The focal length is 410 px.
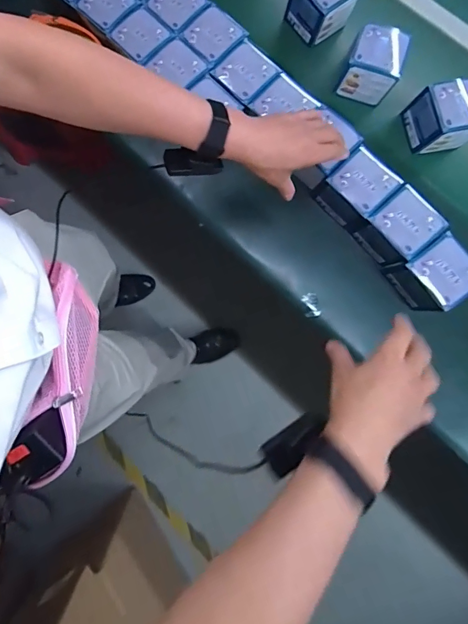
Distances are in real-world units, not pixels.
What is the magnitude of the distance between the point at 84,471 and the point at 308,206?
42.89 inches

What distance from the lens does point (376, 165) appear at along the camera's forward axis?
608mm

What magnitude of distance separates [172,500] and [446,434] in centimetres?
89.4

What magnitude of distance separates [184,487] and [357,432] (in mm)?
1069

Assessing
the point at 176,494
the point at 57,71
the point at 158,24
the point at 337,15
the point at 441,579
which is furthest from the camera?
the point at 441,579

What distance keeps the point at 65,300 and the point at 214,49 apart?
0.452 metres

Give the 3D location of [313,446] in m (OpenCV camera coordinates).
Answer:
(0.068, 0.113, 0.415)

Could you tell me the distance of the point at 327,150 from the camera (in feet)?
1.625

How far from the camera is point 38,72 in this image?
0.298 meters

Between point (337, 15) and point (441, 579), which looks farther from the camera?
point (441, 579)

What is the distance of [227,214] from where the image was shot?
2.450ft

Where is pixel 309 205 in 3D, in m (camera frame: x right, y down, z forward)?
(0.138, -0.203, 0.746)

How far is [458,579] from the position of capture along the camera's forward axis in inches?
61.31

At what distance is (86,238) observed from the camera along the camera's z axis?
700 millimetres

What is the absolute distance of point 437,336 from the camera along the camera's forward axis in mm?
704

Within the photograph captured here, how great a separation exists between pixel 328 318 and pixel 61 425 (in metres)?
0.473

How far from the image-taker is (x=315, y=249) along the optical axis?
29.89 inches

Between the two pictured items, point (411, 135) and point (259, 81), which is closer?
point (259, 81)

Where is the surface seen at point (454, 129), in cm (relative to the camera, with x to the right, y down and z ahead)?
(34.1, -28.9, 62.8)

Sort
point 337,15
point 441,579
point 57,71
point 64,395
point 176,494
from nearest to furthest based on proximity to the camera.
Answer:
point 57,71, point 64,395, point 337,15, point 176,494, point 441,579

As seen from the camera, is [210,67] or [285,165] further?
[210,67]

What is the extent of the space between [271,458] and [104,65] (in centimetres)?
39.9

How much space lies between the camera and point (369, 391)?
433 mm
